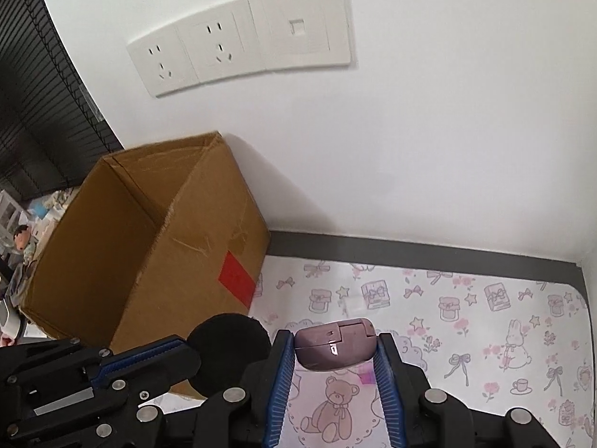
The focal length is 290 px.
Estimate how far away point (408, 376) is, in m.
0.091
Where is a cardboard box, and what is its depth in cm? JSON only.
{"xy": [159, 244], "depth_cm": 23.6}
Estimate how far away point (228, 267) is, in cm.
36.4
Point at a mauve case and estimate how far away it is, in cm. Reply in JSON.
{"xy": [336, 345], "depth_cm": 11.0}
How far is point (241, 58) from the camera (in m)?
0.232
